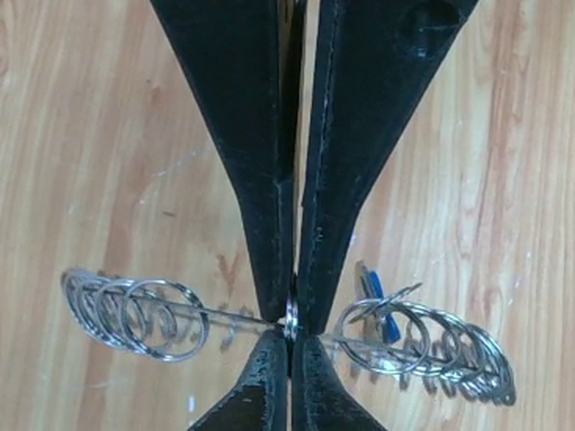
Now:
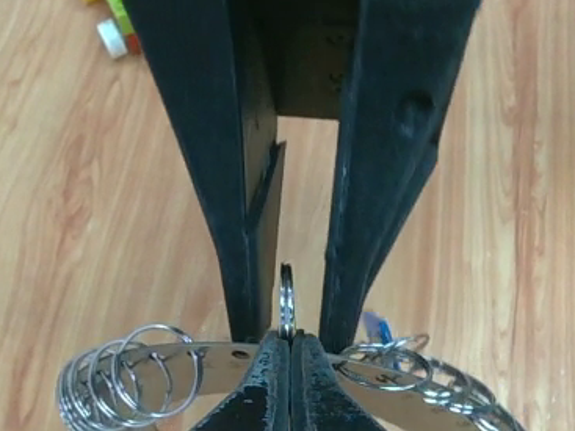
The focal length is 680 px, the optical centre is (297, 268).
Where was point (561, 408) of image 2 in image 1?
[524, 293]
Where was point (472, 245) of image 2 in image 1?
[442, 110]
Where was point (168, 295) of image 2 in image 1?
[101, 164]
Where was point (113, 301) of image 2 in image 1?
[39, 171]
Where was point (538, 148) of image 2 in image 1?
out of view
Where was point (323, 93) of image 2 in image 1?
moved
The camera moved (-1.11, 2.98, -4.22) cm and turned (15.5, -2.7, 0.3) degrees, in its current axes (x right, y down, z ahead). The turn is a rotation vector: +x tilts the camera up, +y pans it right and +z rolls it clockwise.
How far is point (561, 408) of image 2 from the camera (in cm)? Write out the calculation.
Same point in image 1: (524, 293)
Lens distortion: small
Without the rotation = (524, 293) rotated by (-15.5, 2.7, -0.3) degrees = (573, 485)
Disparity in y = 485 − 408 = 77 px
Pixels from centre = 485 − 268 = 217 px
Depth = (focal length × move down − pixels from centre × move ahead) ÷ disparity = (680 × 2.98 − 217 × (-4.22)) ÷ 77 = (2026.4 − (-915.74)) ÷ 77 = 2942.14 ÷ 77 = 38.2 cm
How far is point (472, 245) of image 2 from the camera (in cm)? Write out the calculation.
Same point in image 1: (442, 110)
Lens distortion: small
Without the rotation = (442, 110) rotated by (-15.5, 2.7, -0.3) degrees = (472, 295)
Disparity in y = 295 − 245 = 50 px
Pixels from centre = 295 − 268 = 27 px
Depth = (focal length × move down − pixels from centre × move ahead) ÷ disparity = (680 × 2.98 − 27 × (-4.22)) ÷ 50 = (2026.4 − (-113.94)) ÷ 50 = 2140.34 ÷ 50 = 42.8 cm
